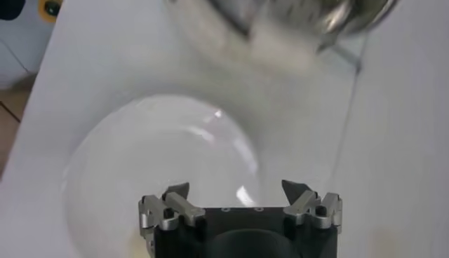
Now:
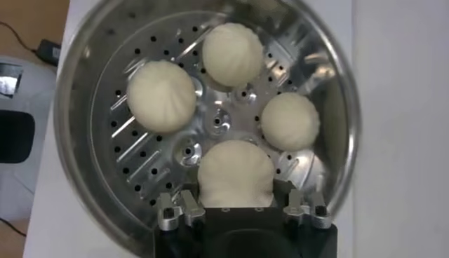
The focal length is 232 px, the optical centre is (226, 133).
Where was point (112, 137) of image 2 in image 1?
out of view
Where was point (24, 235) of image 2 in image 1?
out of view
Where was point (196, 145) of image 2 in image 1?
out of view
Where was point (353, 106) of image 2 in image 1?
out of view
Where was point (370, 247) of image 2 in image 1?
[355, 145]
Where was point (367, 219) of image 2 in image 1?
[357, 123]
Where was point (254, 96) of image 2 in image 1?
out of view
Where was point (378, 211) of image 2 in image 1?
[369, 115]
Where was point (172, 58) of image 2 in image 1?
out of view
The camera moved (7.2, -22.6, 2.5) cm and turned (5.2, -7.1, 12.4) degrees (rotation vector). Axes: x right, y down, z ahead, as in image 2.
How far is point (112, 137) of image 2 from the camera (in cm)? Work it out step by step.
In image 1: out of view, so can't triangulate
Depth by eye ≈ 25.2 cm
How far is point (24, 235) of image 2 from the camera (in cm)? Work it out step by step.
In image 1: out of view, so can't triangulate
Depth by eye ≈ 93.0 cm
